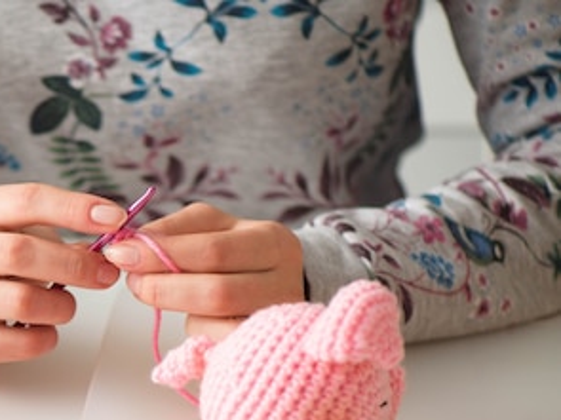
- The crocheted pig toy — depth? (in inches)
- About 43.8 inches.
